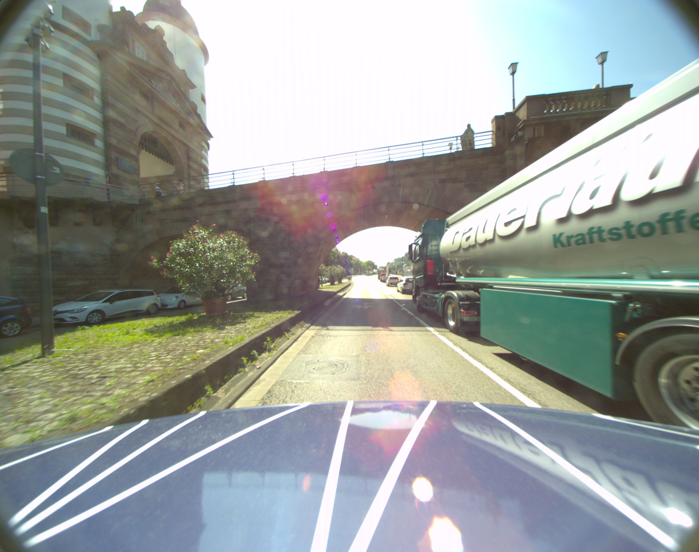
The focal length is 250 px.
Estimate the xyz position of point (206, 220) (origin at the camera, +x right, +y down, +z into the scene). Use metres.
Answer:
(-8.42, -3.44, 14.36)

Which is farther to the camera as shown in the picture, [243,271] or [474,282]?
[243,271]

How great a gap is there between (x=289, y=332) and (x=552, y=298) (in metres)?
5.74

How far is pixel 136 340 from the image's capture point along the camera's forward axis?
18.4 ft

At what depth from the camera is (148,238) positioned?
14.7 meters

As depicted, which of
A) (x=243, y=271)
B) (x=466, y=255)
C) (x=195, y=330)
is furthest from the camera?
(x=243, y=271)

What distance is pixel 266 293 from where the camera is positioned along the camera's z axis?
1299 cm

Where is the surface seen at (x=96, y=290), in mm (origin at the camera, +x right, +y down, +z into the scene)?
(-14084, 639, 13592)

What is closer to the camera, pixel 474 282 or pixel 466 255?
pixel 466 255

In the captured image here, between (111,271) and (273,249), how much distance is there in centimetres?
1003

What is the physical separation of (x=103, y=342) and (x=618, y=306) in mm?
8850

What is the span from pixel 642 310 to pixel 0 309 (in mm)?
15500

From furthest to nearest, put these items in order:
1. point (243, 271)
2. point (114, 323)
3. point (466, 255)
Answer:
point (114, 323) > point (243, 271) > point (466, 255)

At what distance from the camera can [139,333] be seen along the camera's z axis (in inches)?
256

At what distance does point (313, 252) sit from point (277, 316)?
831cm

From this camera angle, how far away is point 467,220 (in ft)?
22.2

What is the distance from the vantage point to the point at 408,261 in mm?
10660

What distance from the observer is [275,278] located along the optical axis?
13.4 meters

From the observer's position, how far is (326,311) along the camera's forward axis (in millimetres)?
11422

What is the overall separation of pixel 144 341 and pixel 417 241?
9.46 meters

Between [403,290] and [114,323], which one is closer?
[114,323]

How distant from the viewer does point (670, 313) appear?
1.98 meters

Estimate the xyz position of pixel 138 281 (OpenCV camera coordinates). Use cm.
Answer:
(-1390, 18, 1606)
